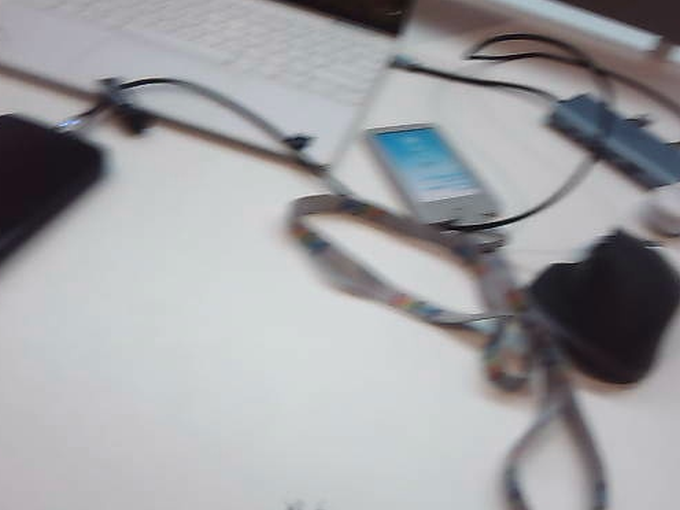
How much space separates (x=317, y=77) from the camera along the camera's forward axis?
50.4 cm

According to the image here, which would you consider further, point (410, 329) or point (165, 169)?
point (165, 169)

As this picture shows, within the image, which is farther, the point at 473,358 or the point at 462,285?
the point at 462,285

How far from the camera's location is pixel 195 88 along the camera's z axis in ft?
1.527

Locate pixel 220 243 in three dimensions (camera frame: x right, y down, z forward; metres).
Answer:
(-0.070, -0.007, 0.367)

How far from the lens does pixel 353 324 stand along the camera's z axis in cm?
33.9

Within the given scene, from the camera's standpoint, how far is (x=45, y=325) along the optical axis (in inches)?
12.16

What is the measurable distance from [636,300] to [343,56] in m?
0.320

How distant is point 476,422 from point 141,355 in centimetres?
16.7

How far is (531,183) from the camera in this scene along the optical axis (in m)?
0.462

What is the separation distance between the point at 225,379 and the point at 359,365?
6.8 centimetres

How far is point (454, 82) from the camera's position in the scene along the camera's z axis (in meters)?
0.551

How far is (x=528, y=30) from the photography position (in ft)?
2.145

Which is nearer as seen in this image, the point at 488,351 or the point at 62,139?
the point at 488,351

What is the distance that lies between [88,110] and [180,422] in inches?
9.95

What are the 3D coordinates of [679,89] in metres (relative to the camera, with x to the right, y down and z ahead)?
(0.334, -0.163, 0.614)

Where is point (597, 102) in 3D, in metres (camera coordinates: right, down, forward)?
(0.220, -0.130, 0.534)

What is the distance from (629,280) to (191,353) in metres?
0.235

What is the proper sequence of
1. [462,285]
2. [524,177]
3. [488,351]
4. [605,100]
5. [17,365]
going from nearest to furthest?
[17,365], [488,351], [462,285], [524,177], [605,100]

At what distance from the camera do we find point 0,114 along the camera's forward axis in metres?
0.401

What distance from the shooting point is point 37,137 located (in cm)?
39.1

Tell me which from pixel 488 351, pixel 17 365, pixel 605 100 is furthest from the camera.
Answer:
pixel 605 100

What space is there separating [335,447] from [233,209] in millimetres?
170
